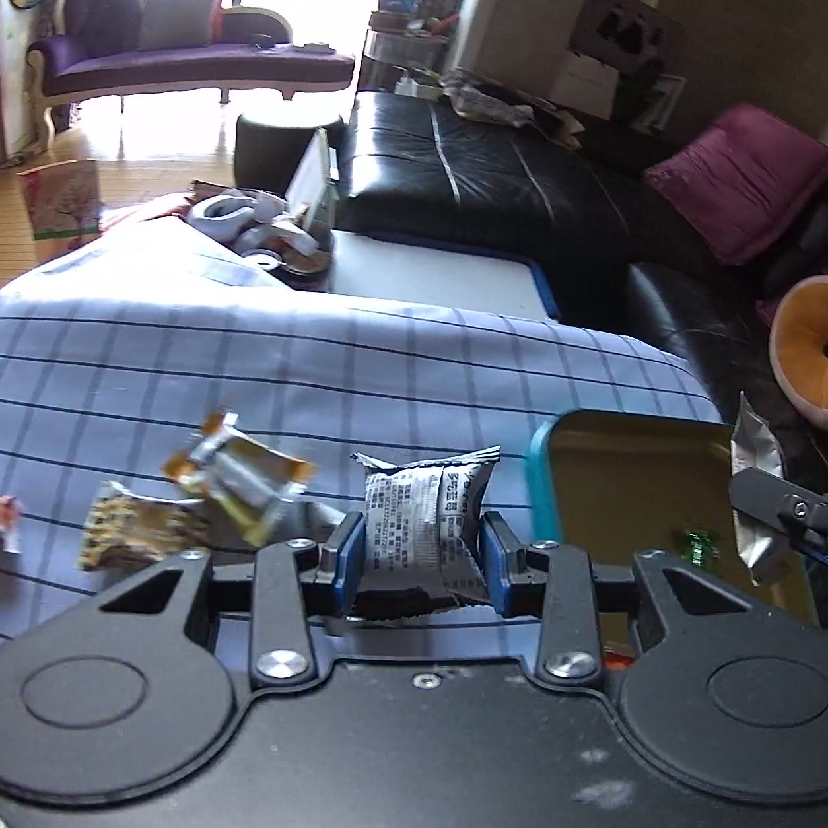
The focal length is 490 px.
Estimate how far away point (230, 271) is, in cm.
48.0
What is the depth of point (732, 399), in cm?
83.0
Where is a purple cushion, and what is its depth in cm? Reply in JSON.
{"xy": [748, 173], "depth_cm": 125.2}
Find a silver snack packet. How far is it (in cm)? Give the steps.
Location: (422, 507)
Edges: (426, 460), (433, 599)
Size in the image = √((433 − 426)² + (599 − 460)²) = 139 px
Actual size ≈ 4.0 cm
Depth = focal length × actual size ÷ size in the image = 490 × 4.0 ÷ 139 = 14.1 cm
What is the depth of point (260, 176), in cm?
143.4
